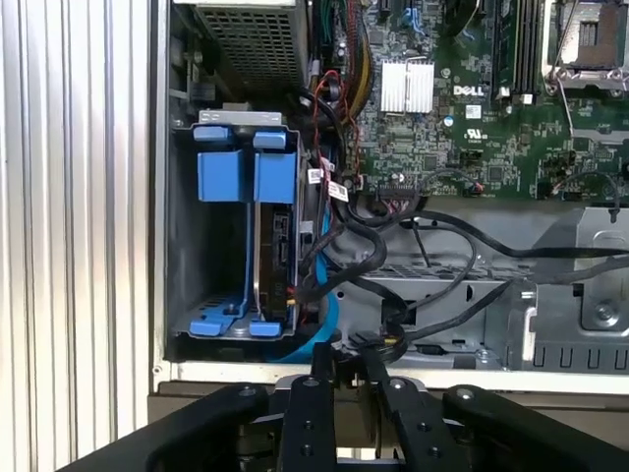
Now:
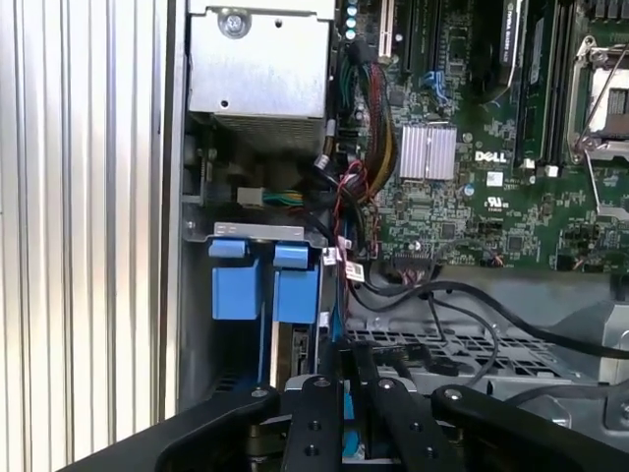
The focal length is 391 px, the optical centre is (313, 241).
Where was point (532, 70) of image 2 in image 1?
[504, 4]
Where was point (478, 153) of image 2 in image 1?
[456, 88]
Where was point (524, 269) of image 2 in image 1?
[505, 199]
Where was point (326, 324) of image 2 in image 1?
[310, 231]
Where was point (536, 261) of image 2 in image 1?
[516, 190]
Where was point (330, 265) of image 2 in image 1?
[316, 183]
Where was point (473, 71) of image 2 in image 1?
[446, 4]
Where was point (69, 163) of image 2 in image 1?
[70, 111]
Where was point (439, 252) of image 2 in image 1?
[423, 183]
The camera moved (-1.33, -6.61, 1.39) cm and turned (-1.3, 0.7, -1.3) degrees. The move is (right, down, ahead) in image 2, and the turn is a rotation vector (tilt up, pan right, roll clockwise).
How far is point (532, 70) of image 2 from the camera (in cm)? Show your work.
In image 1: (504, 4)
Lens distortion: small
With the camera's turn undone = (504, 4) rotated by (1.3, -0.7, 1.3) degrees = (506, -2)
Parallax in y = -2 - 70 = -72 px
Pixels from centre = -2 - 241 = -243 px
Depth = (focal length × move down - pixels from centre × move ahead) / parallax = (391 × (-6.61) - (-243) × 1.39) / (-72) = (-2584.51 - (-337.77)) / (-72) = -2246.74 / (-72) = 31.2 cm
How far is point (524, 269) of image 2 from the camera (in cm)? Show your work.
In image 1: (505, 199)
Lens distortion: small
With the camera's turn undone = (505, 199) rotated by (1.3, -0.7, 1.3) degrees = (501, 195)
Parallax in y = 195 - 269 = -74 px
Pixels from centre = 195 - 241 = -46 px
Depth = (focal length × move down - pixels from centre × move ahead) / parallax = (391 × (-6.61) - (-46) × 1.39) / (-74) = (-2584.51 - (-63.94)) / (-74) = -2520.57 / (-74) = 34.1 cm
